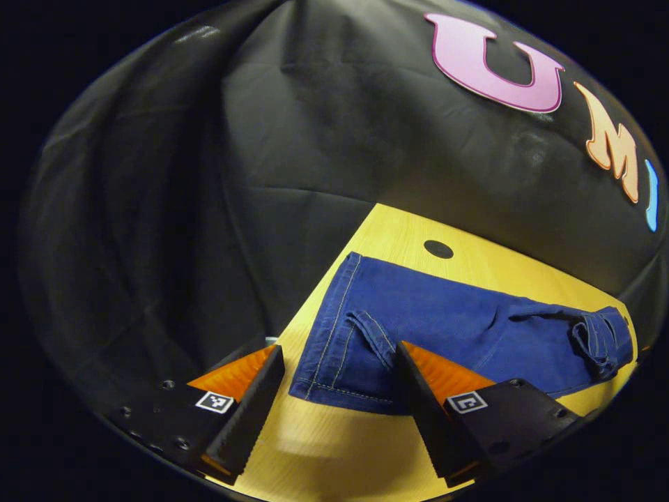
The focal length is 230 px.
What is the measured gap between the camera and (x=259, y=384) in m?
0.091

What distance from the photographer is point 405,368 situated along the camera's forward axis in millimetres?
117

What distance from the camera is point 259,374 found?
99 millimetres

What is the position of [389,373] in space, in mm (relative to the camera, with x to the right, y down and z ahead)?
(40, 103, 139)

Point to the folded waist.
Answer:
(601, 335)

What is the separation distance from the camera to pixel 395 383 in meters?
0.131

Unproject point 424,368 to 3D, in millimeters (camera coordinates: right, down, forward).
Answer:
(50, 75, 102)

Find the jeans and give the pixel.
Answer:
(454, 321)

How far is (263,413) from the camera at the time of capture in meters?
0.083

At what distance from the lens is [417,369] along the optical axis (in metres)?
0.101

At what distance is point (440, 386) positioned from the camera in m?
0.080

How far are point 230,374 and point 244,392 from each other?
2.2cm

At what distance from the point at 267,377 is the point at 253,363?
0.014 metres

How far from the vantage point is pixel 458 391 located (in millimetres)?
71
